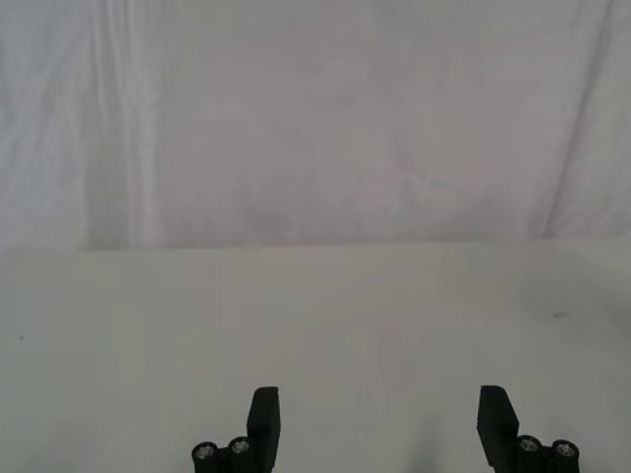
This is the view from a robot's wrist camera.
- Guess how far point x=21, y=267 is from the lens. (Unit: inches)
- The camera is 21.2 in from point x=21, y=267.
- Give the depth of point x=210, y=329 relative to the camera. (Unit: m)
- Around 0.440 m.
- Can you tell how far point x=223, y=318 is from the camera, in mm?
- Close to 455 mm.
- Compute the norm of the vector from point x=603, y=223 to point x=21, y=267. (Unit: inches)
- About 26.8 in, straight-line.
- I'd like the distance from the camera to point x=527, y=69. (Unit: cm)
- That's 54.1 cm.
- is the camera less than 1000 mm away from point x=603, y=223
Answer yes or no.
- yes
